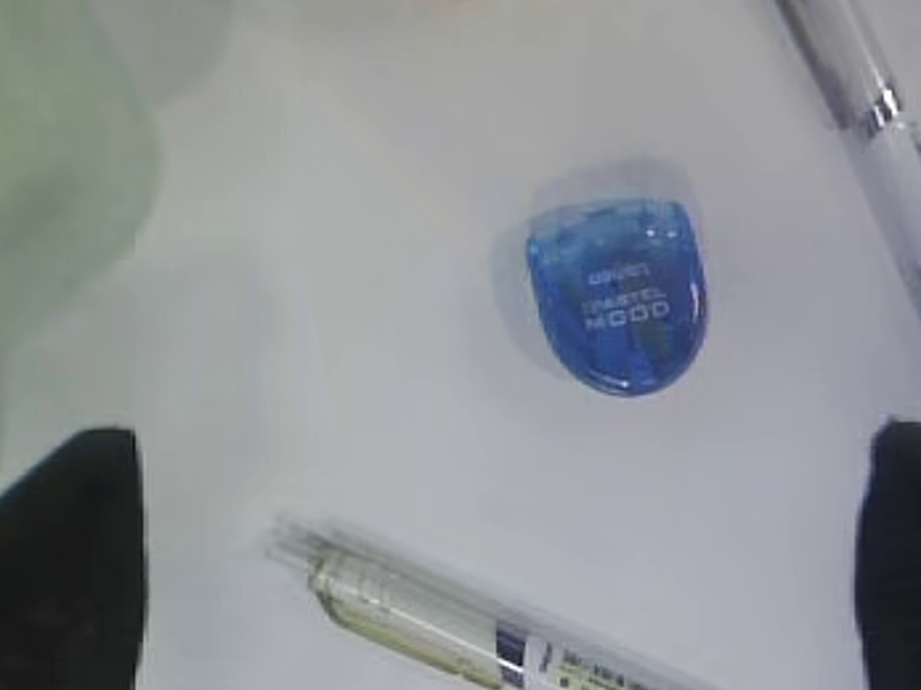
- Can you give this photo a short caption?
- Small stationery items on a white surface
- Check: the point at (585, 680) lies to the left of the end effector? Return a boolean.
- False
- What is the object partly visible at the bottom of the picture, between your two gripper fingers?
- It is a pen-like object with a clear, yellowish barrel and a printed label.
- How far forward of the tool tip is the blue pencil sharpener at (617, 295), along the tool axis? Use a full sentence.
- The fingertips would draw level with the blue pencil sharpener at (617, 295) after a forward move of 14.5cm.
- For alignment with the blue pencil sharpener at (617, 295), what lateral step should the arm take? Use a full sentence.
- The side offset from the fingertips to the blue pencil sharpener at (617, 295) works out to 2.6cm to the right.
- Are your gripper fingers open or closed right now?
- They are open, with a wide gap between them.
